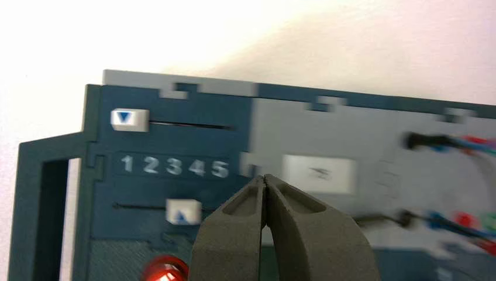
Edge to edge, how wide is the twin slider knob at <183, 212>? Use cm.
2.2 centimeters
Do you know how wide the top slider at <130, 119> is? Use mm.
14 millimeters
